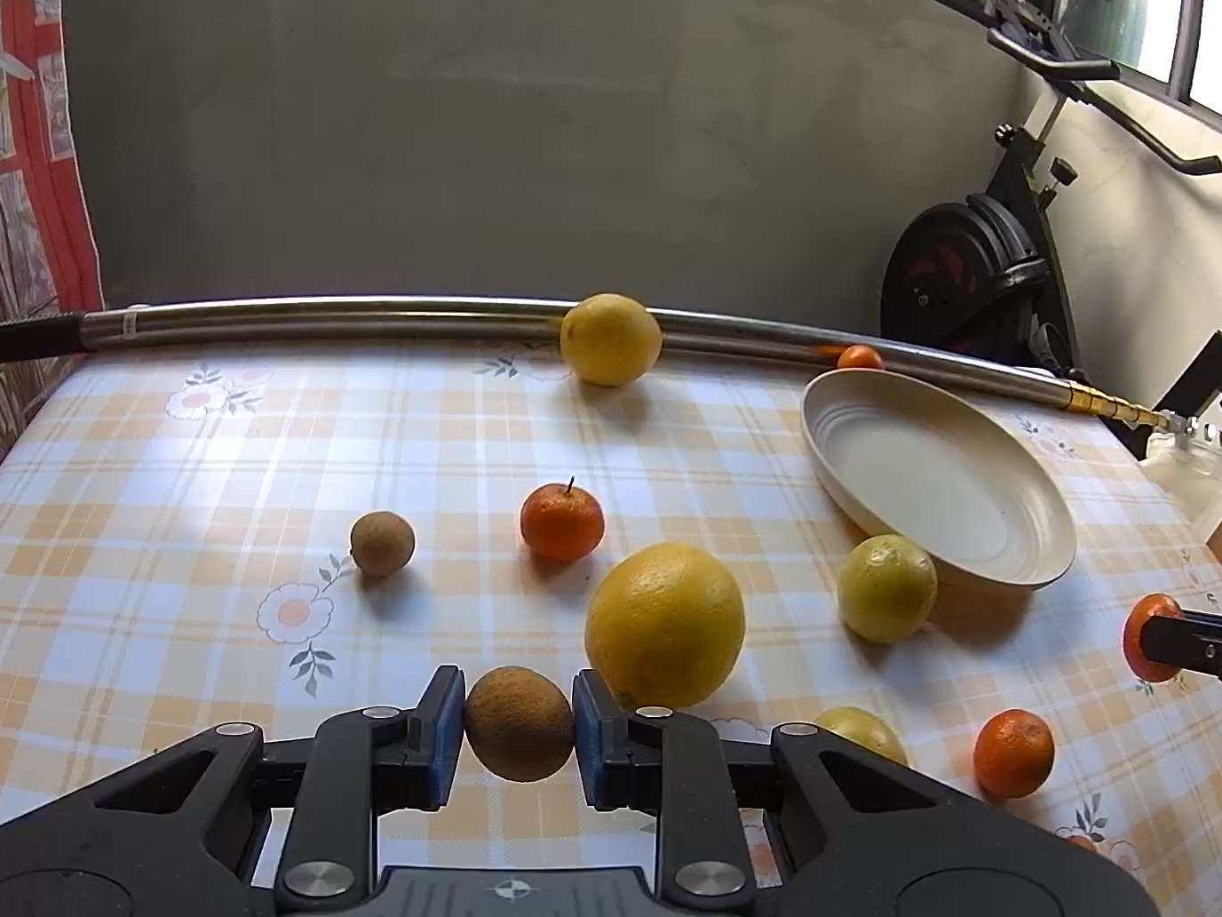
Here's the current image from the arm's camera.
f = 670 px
Always grabbing the rightmost remaining item in view, which of the lemon or the small orange fruit at (858, 357) gets picked second?
(a) the small orange fruit (b) the lemon
Answer:
(b)
Which way could the yellow-green citrus at (887, 588) slide in the image and risk hitting the small brown fruit at (519, 722), left or right?
(a) left (b) right
Answer:
(a)
If the lemon and the yellow-green citrus at (887, 588) swapped places, would the lemon end up farther left in the picture?
(a) no (b) yes
Answer:
(a)
Consider two claims. First: the small brown fruit at (519, 722) is farther from the lens than the lemon. Second: the lemon is farther from the lens than the small brown fruit at (519, 722). Which one is correct, the second claim or the first claim?
(a) the first claim (b) the second claim
Answer:
(b)
Which of the yellow-green citrus at (887, 588) or the lemon could a straight wire from the camera reach using the shorter length?
(a) the yellow-green citrus (b) the lemon
Answer:
(a)
